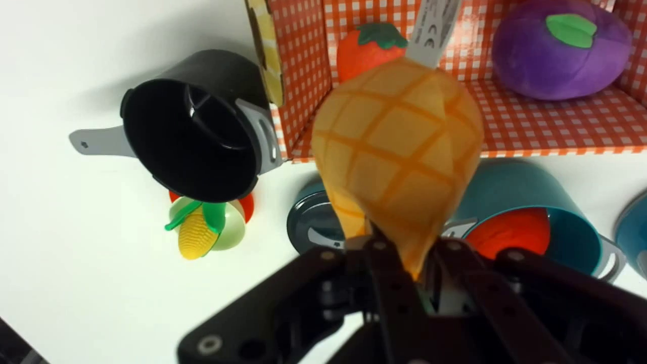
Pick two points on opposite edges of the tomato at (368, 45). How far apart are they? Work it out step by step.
True span: about 5.2 cm
Opposite edges: (337, 60), (399, 32)
Span in the image = sqrt((399 - 337)^2 + (60 - 32)^2) = 68 px
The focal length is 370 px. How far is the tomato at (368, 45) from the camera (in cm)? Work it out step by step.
Depth = focal length * true span / span in the image = 370 * 5.2 / 68 = 28.3 cm
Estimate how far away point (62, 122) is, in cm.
40.1
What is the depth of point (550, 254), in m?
0.342
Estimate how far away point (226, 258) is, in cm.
48.1
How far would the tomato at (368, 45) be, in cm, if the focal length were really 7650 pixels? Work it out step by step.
Depth = focal length * true span / span in the image = 7650 * 5.2 / 68 = 585.0 cm
